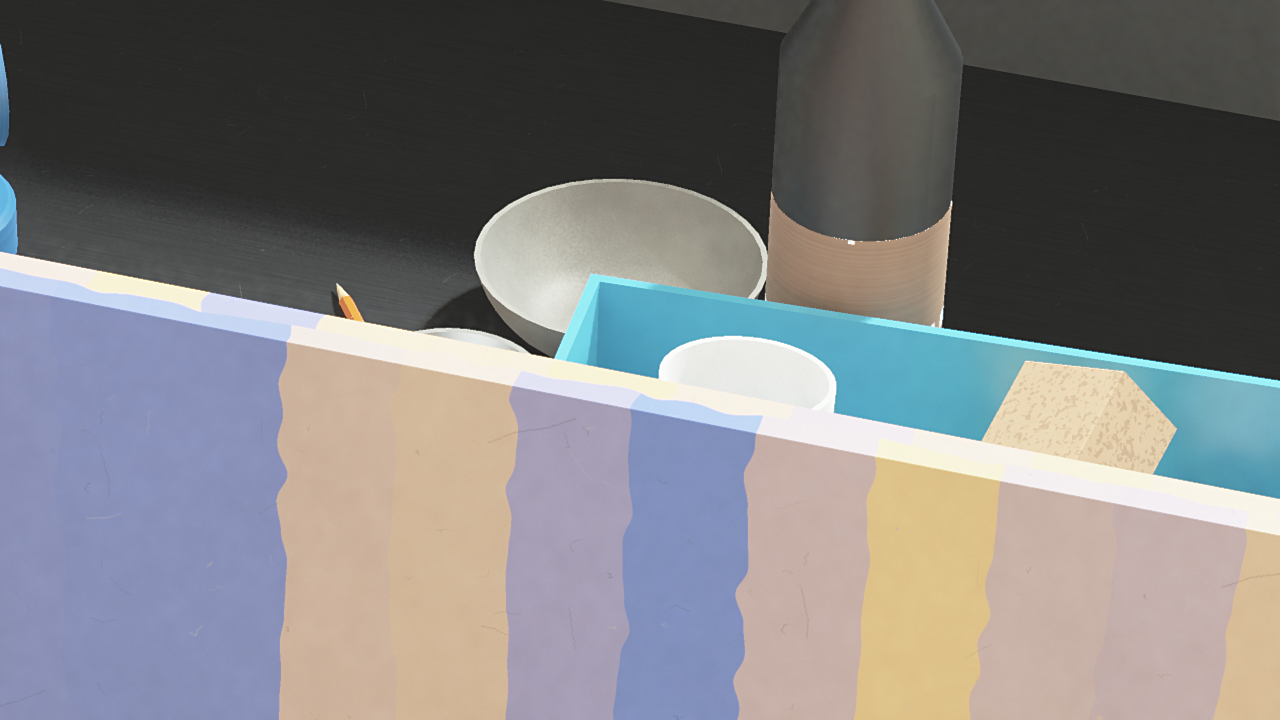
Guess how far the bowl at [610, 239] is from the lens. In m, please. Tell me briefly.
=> 2.77 m, roughly.
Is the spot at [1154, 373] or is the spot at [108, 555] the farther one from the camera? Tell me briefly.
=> The spot at [1154, 373] is further.
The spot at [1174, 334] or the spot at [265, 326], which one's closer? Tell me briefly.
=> The spot at [265, 326].
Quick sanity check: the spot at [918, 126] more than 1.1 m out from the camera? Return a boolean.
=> true
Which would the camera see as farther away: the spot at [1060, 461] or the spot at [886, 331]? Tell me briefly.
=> The spot at [886, 331] lies farther out.
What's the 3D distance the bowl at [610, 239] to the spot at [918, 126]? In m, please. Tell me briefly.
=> Around 0.31 m.
